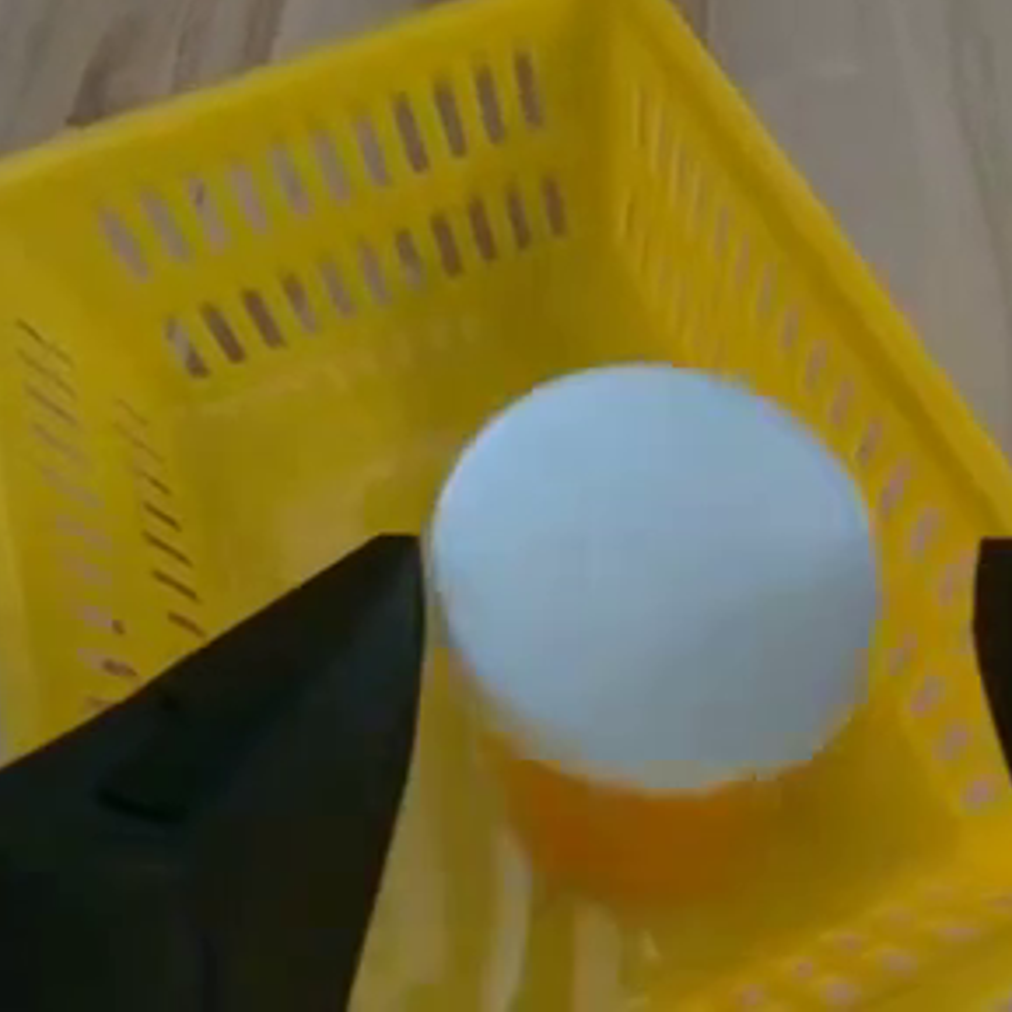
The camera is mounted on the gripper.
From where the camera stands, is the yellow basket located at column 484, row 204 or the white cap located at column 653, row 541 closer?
The nearer one is the white cap.
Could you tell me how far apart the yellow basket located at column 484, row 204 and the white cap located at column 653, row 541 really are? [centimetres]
10.9cm or so.
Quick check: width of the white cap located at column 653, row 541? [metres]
roughly 0.042m
